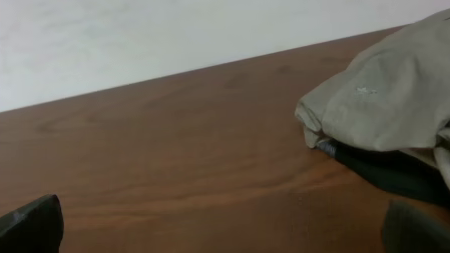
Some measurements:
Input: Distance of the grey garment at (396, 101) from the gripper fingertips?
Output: Distance is 0.199 m.
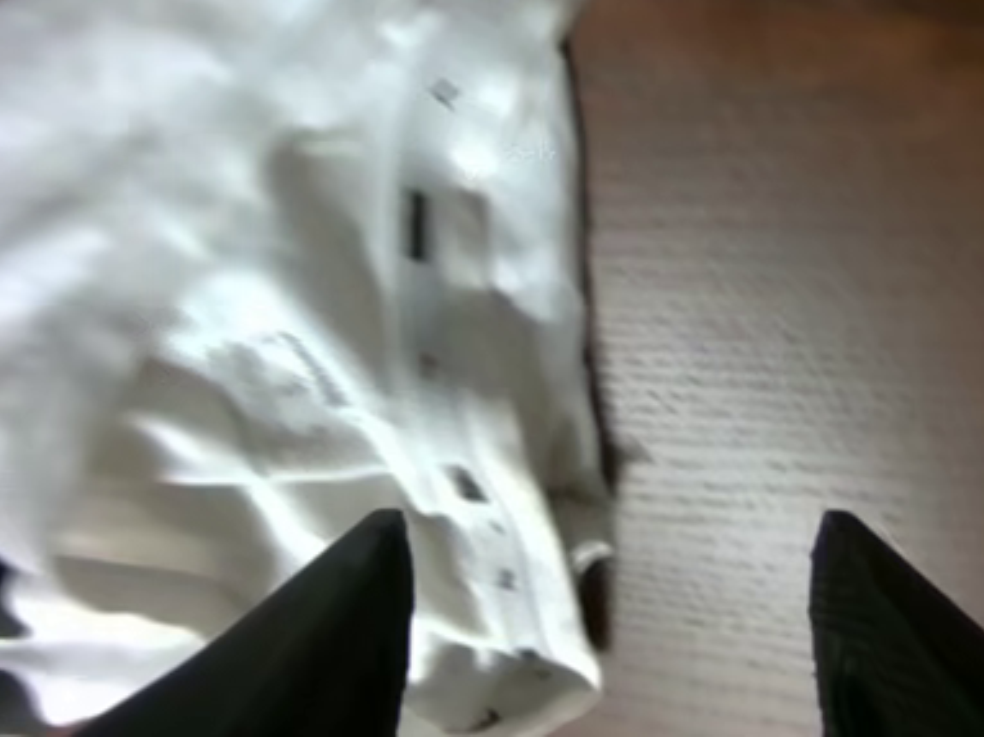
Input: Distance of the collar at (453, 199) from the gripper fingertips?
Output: Distance is 0.096 m.
